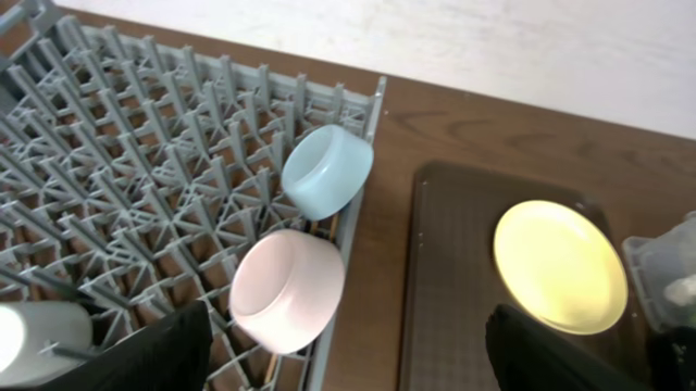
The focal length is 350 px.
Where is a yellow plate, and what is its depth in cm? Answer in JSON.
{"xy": [557, 259], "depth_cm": 48.7}
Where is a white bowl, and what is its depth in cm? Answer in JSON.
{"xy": [290, 272], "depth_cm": 30.1}
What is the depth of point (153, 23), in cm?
60.8
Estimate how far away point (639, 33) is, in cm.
51.7
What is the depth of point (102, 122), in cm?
48.1
